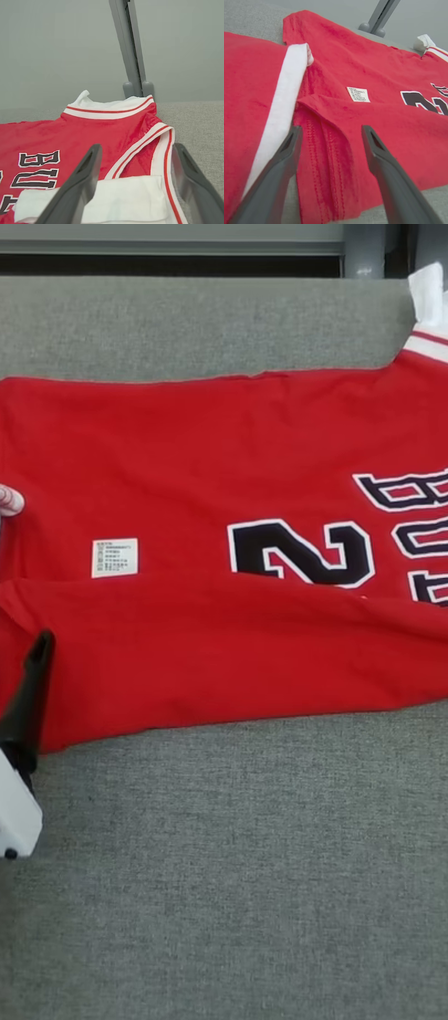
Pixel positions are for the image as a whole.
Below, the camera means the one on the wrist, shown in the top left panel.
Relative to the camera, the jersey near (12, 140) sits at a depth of 30 centimeters.
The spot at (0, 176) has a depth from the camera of 24 centimeters.
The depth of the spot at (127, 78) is 63 centimeters.
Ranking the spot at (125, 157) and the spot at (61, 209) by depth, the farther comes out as the spot at (125, 157).
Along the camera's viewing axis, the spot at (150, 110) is 26 centimeters out.
